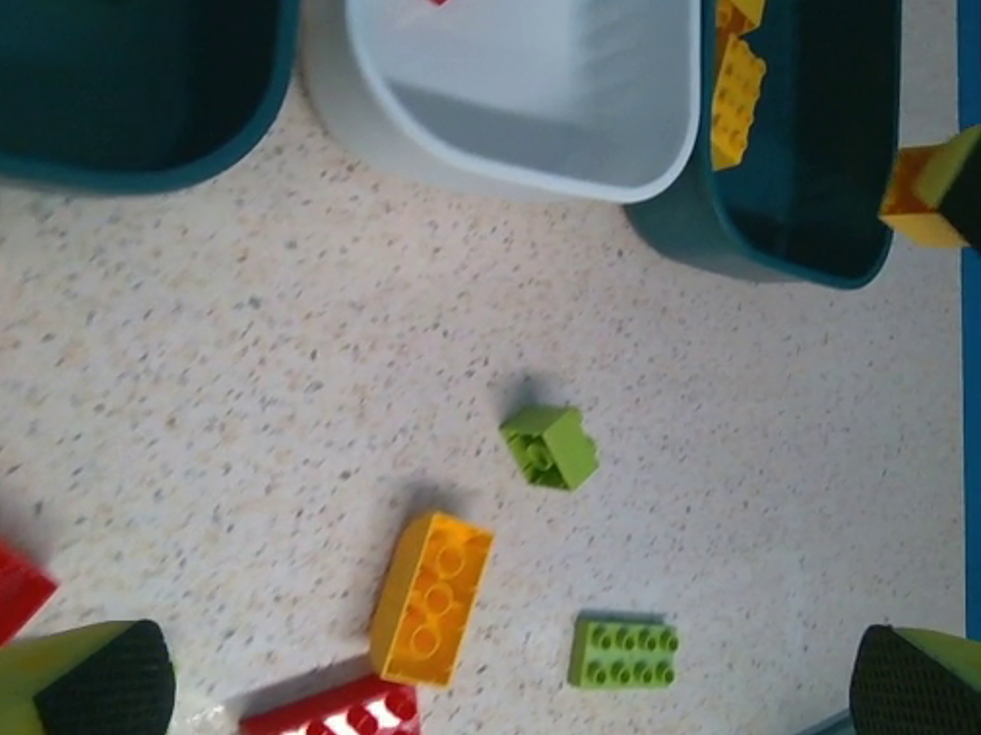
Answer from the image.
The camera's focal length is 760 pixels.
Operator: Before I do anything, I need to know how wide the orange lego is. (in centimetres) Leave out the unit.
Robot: 3.7
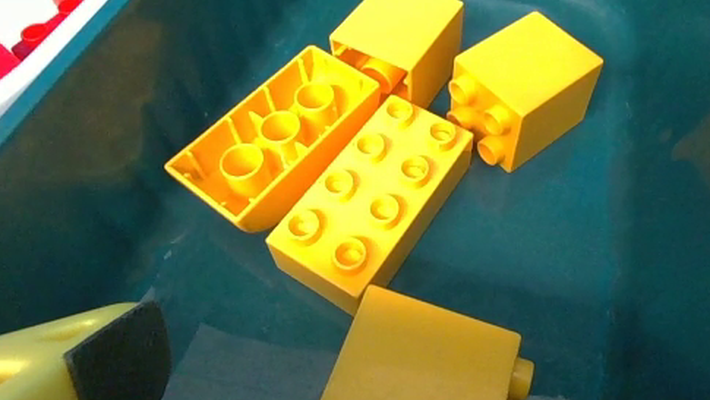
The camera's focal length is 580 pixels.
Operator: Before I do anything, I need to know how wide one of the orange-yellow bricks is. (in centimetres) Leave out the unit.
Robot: 3.5
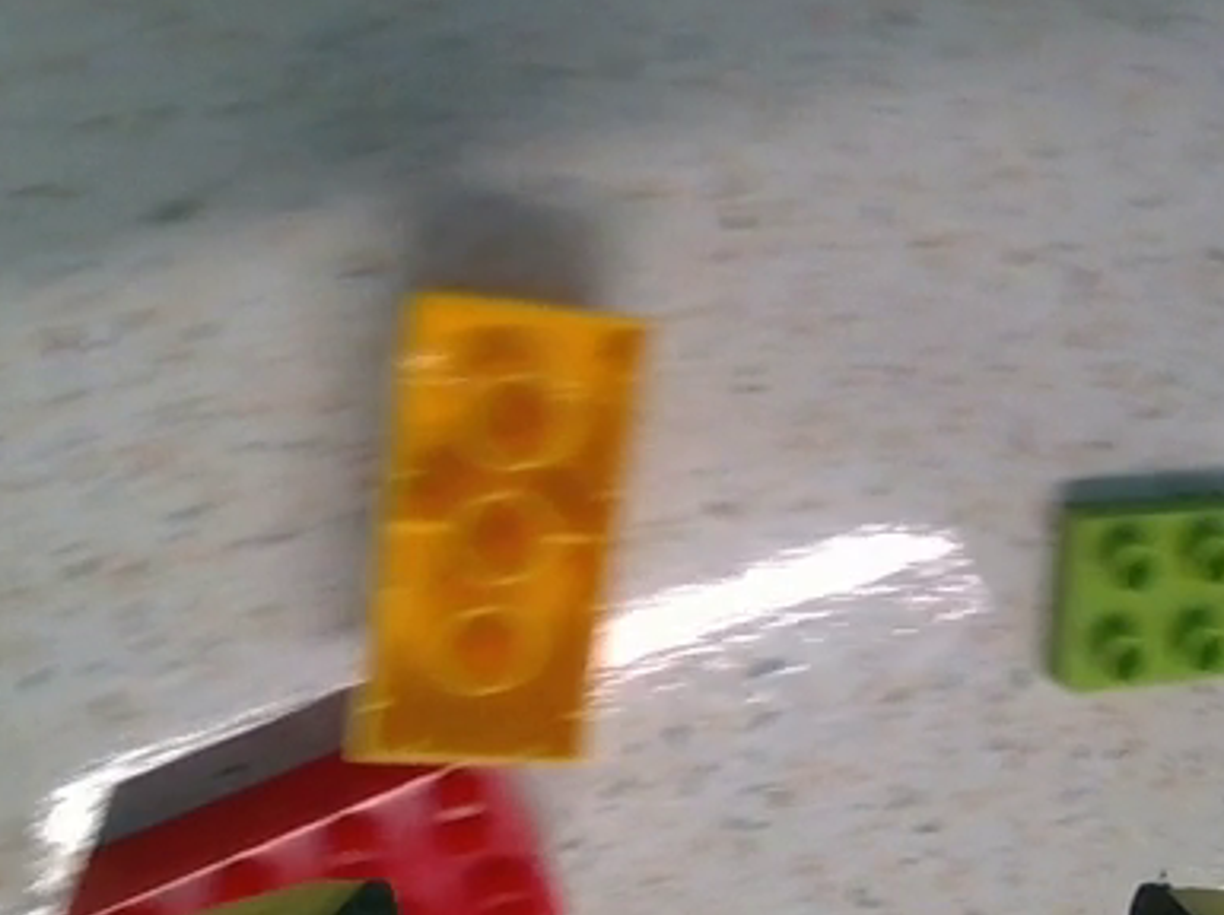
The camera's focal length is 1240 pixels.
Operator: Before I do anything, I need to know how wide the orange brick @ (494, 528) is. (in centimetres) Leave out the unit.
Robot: 3.1
